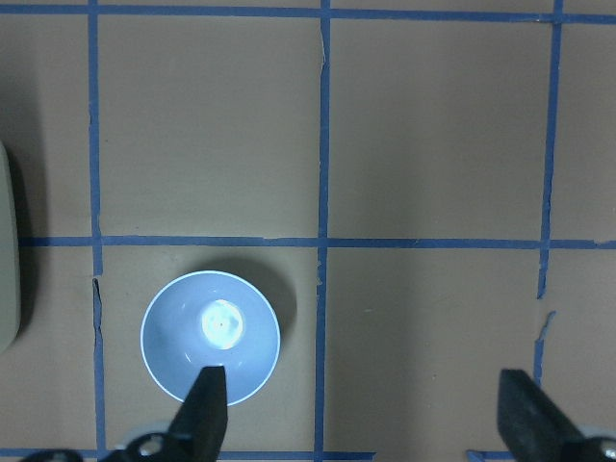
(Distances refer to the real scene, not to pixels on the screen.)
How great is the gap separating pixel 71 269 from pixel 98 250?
37 mm

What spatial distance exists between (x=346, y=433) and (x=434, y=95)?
1.257ft

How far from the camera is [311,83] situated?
46.8 centimetres

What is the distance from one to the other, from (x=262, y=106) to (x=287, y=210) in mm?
113

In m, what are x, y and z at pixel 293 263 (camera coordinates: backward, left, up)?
(-0.486, 0.021, -0.036)

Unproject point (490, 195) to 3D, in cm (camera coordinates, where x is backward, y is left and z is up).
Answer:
(-47.8, -19.1, 3.7)

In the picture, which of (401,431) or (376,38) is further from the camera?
(401,431)

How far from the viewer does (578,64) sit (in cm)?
46.7

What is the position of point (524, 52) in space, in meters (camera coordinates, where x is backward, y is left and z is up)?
(-0.466, -0.222, 0.186)

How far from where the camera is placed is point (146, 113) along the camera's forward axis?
1.544 feet

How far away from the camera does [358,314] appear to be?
1.607 ft

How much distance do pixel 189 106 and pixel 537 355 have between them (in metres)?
0.467

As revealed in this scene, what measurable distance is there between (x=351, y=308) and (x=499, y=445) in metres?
0.231

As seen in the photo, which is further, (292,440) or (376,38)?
(292,440)

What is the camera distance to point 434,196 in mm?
478

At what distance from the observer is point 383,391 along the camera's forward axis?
497 mm

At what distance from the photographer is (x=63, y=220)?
48.1 centimetres

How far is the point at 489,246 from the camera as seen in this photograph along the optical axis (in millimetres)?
482

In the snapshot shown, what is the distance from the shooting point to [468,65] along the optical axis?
0.467 m

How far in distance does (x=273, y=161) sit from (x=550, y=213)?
0.303 metres
